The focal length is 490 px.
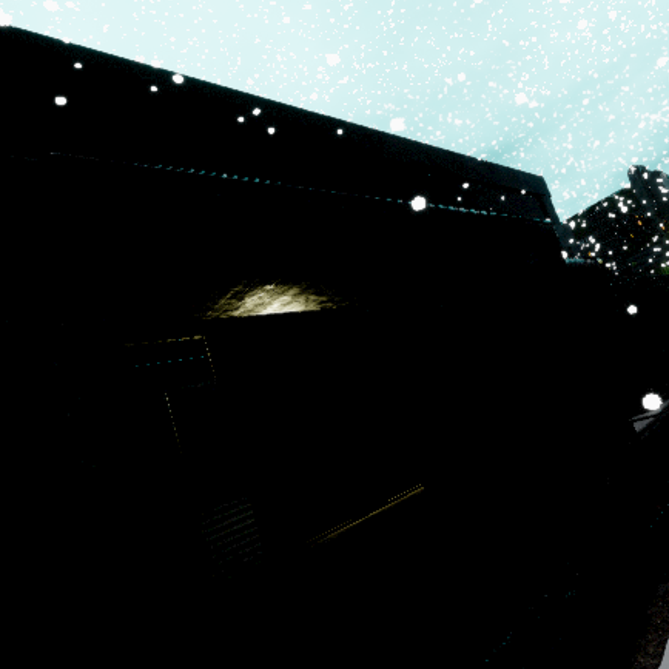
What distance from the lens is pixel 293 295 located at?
688 centimetres

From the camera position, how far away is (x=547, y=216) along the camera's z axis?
20.4m

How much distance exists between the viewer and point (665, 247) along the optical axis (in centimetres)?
3611

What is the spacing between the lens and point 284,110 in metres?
12.2

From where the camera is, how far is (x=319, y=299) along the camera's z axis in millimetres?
7467

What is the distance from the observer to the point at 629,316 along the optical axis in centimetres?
931

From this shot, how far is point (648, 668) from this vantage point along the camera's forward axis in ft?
14.1

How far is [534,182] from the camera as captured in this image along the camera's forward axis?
2050cm
